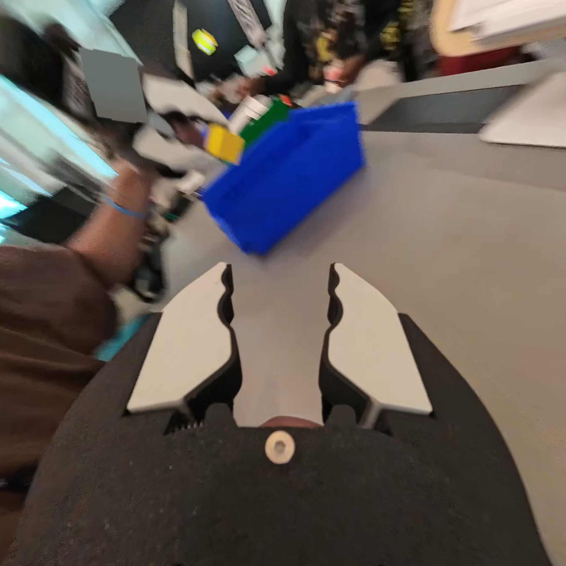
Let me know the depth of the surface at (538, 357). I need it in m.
0.173 meters.
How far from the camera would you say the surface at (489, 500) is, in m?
0.046 meters.
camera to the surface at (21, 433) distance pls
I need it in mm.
277 millimeters.
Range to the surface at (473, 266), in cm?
23.6 centimeters.
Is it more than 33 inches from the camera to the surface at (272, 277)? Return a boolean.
False
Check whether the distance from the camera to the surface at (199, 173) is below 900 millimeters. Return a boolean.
False
